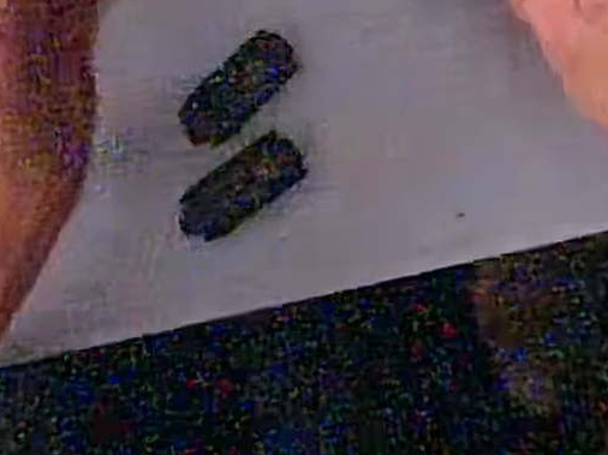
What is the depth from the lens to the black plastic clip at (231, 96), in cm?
36.8
